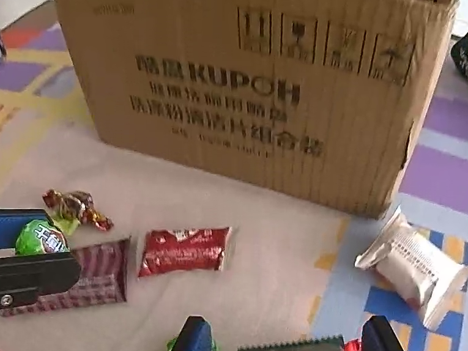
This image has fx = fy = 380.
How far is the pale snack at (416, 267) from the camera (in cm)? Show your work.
Physical size ≈ 3.4 cm
Endpoints: (397, 292), (435, 246)
Size in the image = sqrt((435 - 397)^2 + (292 - 246)^2) = 60 px
Depth = focal length * physical size / size in the image = 380 * 3.4 / 60 = 21.5 cm
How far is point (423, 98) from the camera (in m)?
0.161
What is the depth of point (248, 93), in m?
0.194
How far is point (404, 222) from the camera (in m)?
0.219
